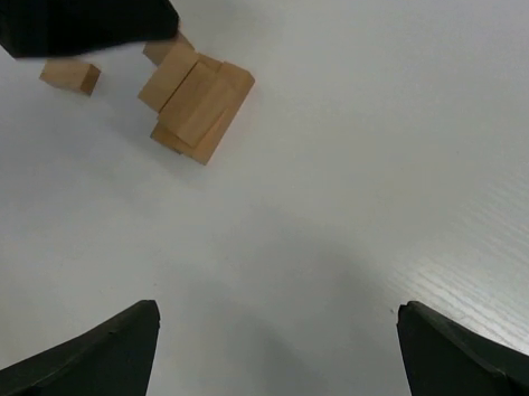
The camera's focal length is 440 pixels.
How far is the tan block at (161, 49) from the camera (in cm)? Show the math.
Physical size ≈ 3.2 cm
Edge pixels: (148, 56), (185, 38)
Apparent size = sqrt((185 - 148)^2 + (56 - 38)^2) = 41 px
Depth = focal length * physical size / apparent size = 440 * 3.2 / 41 = 34.3 cm
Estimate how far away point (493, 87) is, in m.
0.274
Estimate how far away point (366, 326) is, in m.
0.273
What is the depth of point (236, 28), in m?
0.341
